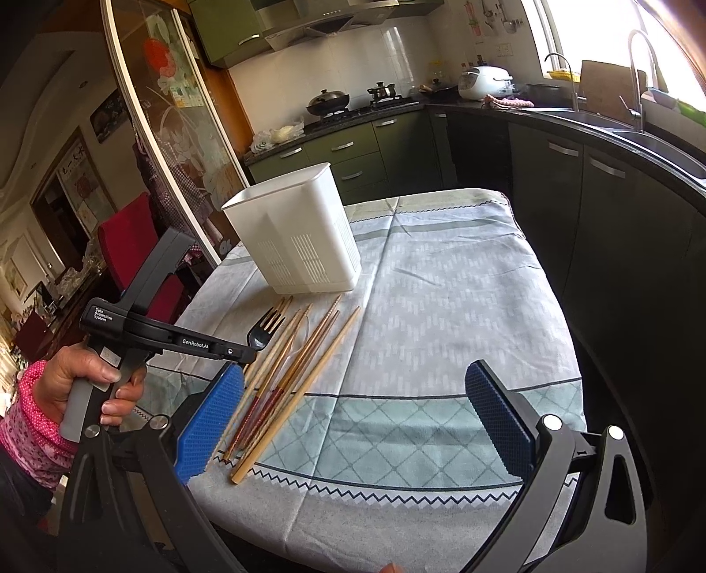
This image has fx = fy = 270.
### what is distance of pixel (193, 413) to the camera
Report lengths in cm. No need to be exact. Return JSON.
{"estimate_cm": 7}

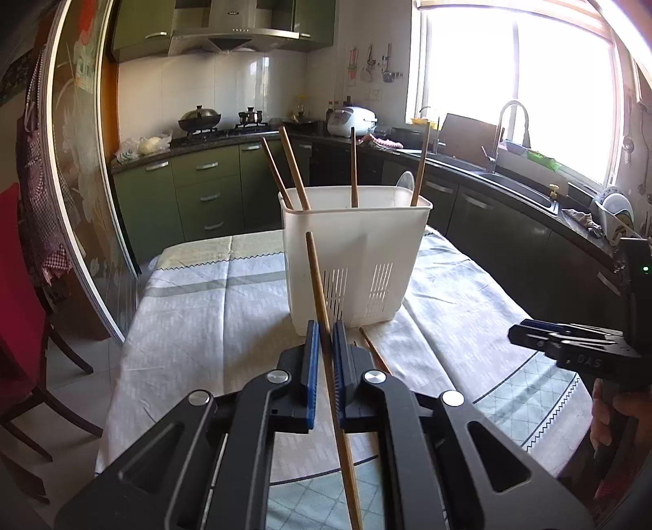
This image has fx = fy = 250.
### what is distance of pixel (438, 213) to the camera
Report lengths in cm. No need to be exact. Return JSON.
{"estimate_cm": 95}

